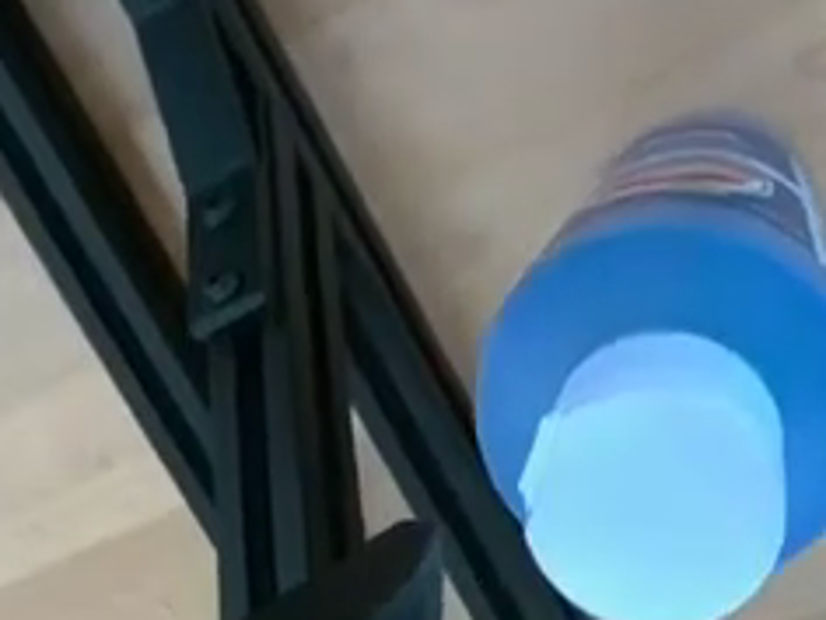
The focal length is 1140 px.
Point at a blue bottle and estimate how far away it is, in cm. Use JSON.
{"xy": [673, 387], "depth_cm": 12.2}
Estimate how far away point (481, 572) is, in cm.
29.2
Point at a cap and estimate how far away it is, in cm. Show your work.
Position in the image: (656, 453)
Edges: (519, 481), (782, 481)
Span in pixels = 782 − 519 = 263 px
Physical span ≈ 2.8 cm
Depth = focal length × physical span / span in pixels = 1140 × 2.8 / 263 = 12.1 cm
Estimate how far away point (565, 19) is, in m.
0.259
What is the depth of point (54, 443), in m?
0.316
